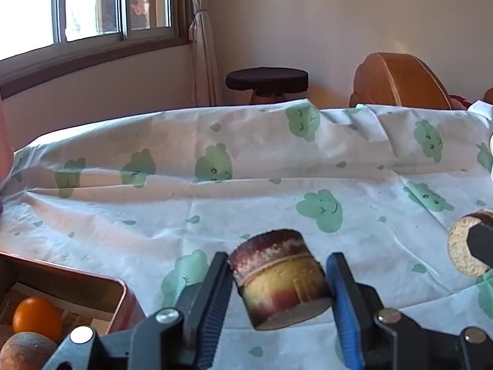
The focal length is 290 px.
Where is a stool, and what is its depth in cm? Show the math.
Position in the image: (267, 81)
Edges: (227, 87), (308, 82)
Size in the image = sqrt((308 - 227)^2 + (87 - 82)^2) = 81 px
Physical size: about 55.7 cm
Distance from the camera = focal length * physical size / size in the image = 290 * 55.7 / 81 = 199.4 cm
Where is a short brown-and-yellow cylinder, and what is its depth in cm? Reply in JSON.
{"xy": [282, 286], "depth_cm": 9.3}
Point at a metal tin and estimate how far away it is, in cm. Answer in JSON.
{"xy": [62, 278], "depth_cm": 14.9}
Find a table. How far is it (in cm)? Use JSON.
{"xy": [239, 194], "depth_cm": 30.3}
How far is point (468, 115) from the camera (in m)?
0.41
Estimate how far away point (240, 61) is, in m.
2.33
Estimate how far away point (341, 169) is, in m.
0.34
